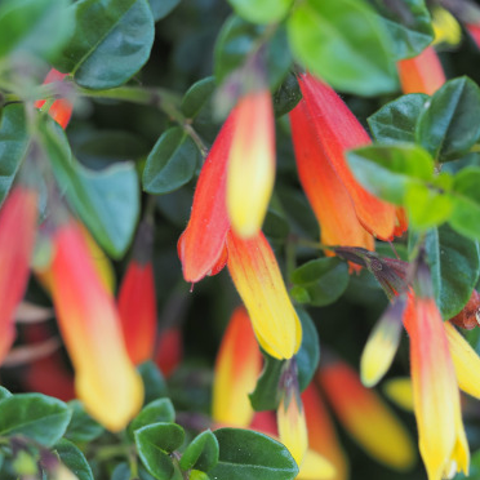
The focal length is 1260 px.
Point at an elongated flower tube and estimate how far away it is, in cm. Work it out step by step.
Location: (92, 334)
Endpoints: (61, 229), (120, 427)
Apparent span = √((120 - 61)² + (427 - 229)²) = 207 px
True span ≈ 2.0 cm
Depth = focal length · true span / apparent span = 1260 · 2.0 / 207 = 12.2 cm
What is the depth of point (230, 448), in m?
0.159
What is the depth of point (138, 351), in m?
0.194
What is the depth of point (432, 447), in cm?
14.0
